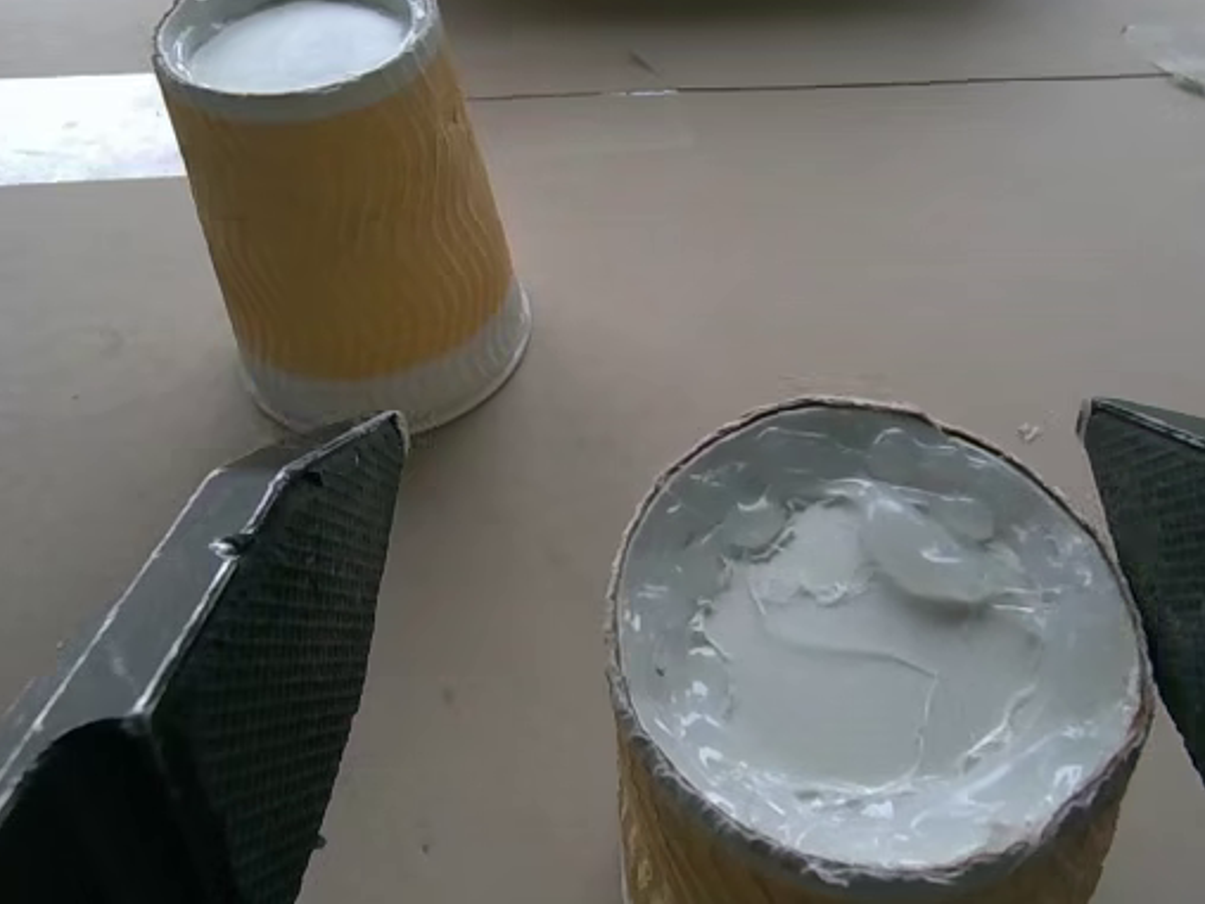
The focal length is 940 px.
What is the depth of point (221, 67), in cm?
17.6
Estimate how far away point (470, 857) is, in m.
0.154
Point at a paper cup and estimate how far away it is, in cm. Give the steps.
Location: (340, 186)
Edges: (204, 236), (479, 156)
Apparent span = √((479 - 204)² + (236 - 156)²) = 286 px
Real span ≈ 5.8 cm
Distance = focal length × real span / apparent span = 940 × 5.8 / 286 = 19.1 cm
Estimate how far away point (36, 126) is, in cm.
29.7
